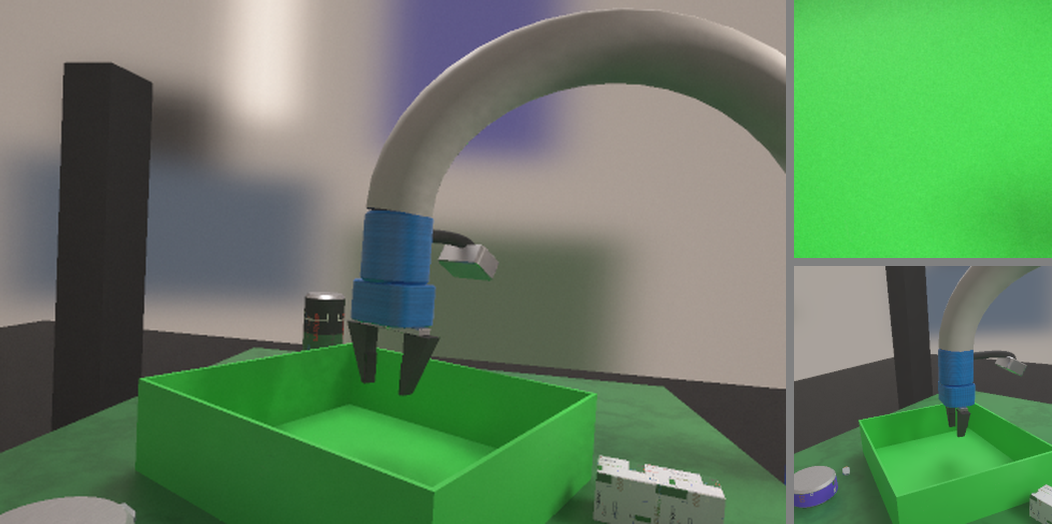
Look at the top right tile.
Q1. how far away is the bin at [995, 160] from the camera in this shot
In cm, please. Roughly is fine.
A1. 20 cm

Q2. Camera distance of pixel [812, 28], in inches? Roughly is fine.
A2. 7 in

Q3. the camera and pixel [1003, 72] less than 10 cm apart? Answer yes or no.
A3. no

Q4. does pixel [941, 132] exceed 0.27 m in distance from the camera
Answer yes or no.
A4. no

